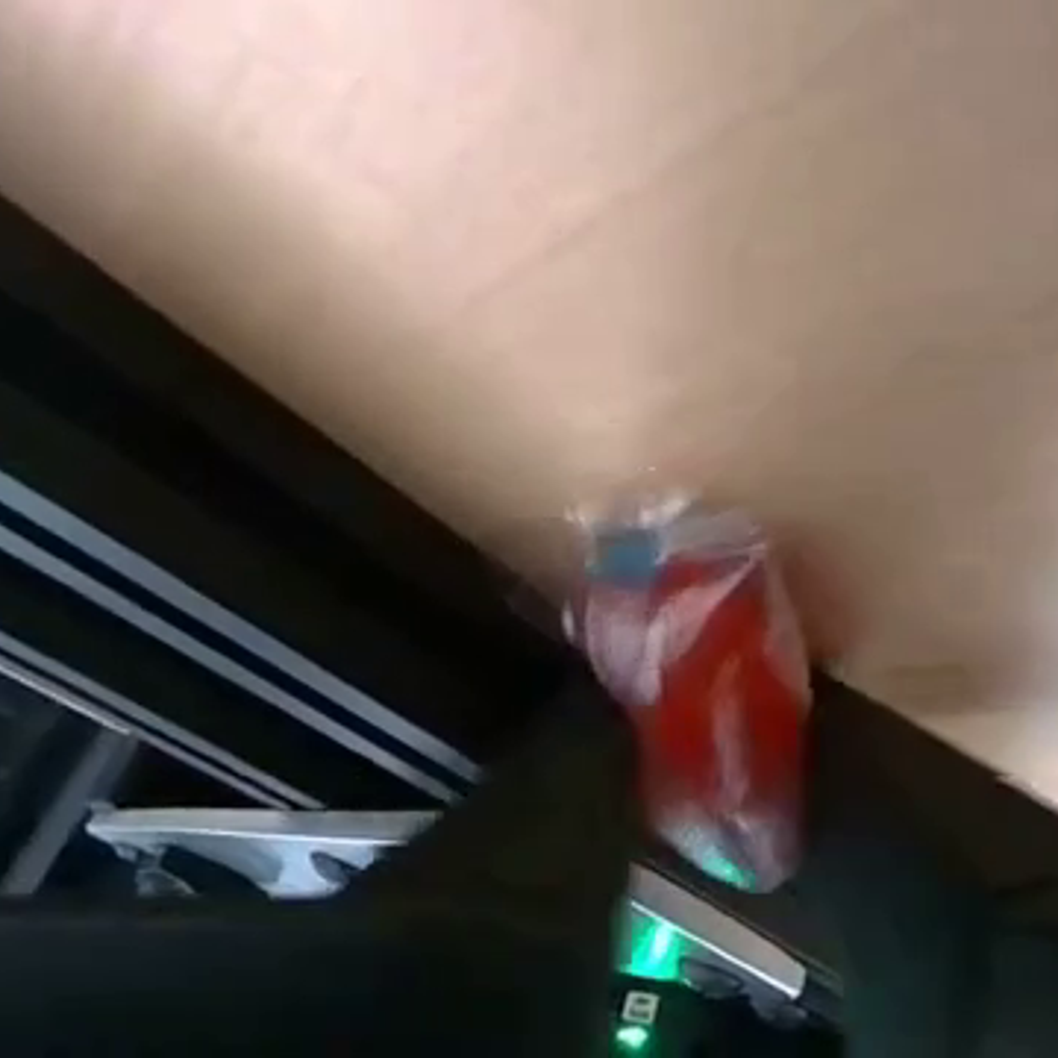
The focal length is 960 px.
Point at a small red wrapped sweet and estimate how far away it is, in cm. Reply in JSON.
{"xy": [692, 692], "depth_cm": 8.0}
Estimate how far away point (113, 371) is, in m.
0.079
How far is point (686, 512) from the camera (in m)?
0.079
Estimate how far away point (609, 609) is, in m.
0.083
